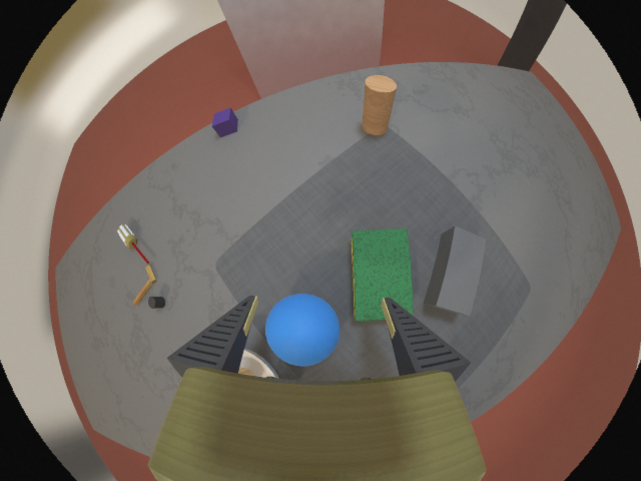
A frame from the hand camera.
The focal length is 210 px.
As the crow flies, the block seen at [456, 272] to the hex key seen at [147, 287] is 15.4 inches.
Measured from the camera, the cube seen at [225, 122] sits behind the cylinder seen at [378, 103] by 2.3 inches.
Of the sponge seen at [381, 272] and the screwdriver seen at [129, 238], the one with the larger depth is the screwdriver.
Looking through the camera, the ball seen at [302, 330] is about 5.8 inches away.
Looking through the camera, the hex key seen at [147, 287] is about 9.3 inches away.
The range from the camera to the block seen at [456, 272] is 6.8 inches.
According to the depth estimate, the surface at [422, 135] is 9.7 inches from the camera.
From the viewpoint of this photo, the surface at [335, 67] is 42.5 inches away.
